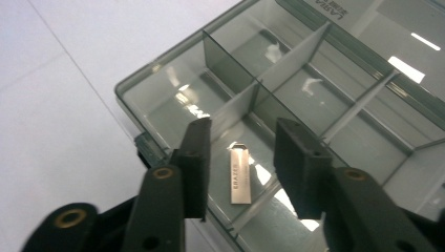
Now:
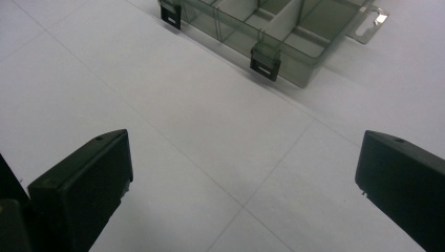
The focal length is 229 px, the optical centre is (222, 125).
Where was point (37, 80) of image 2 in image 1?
out of view
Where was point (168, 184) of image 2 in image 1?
out of view
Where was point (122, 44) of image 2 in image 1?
[68, 183]
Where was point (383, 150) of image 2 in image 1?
on the gripper
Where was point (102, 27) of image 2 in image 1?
[43, 135]
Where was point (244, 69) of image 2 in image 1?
out of view
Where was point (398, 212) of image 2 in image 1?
on the gripper
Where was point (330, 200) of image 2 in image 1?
out of view
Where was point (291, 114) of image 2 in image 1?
out of view
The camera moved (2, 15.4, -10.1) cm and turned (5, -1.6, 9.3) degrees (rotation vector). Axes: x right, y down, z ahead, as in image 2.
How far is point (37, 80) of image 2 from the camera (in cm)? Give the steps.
Match in image 1: out of view, so can't triangulate
Depth by eye ≈ 23.9 cm
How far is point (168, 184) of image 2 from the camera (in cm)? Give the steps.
Match in image 1: out of view, so can't triangulate
Depth by eye ≈ 17.9 cm
